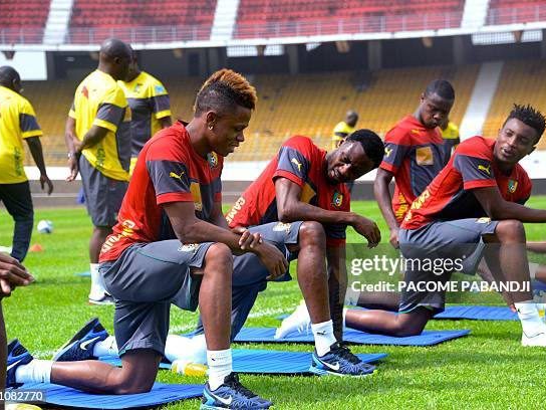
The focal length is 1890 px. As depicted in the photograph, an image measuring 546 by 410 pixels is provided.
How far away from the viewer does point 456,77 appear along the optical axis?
7333 cm

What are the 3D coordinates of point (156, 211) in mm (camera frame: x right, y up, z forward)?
(-586, -33, 9480)

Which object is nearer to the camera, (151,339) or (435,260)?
(151,339)

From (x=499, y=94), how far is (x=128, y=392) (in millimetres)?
61019

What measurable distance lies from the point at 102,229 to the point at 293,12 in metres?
59.4

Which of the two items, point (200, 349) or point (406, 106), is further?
point (406, 106)

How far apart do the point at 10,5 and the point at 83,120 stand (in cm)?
6239

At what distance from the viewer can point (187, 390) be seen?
970cm

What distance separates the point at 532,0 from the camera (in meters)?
71.2

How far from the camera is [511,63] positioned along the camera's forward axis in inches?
2869

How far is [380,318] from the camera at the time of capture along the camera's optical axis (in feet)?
44.5

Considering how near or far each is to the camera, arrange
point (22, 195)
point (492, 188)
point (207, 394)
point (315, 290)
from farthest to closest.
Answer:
point (22, 195)
point (492, 188)
point (315, 290)
point (207, 394)

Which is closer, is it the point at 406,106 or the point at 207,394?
the point at 207,394

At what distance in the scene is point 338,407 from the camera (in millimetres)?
8741

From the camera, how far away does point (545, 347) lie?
1229 cm

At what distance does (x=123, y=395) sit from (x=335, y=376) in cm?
142

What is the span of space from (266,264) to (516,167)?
468 centimetres

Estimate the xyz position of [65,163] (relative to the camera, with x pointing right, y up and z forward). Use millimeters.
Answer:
(-7094, 1426, 64792)

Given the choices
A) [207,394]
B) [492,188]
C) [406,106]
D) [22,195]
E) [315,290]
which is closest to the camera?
[207,394]

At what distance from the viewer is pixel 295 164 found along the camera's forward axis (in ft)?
36.4

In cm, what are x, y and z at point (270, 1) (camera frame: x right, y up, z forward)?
(-10, 844, 7856)

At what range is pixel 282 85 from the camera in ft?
256

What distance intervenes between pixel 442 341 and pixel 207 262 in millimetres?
4603
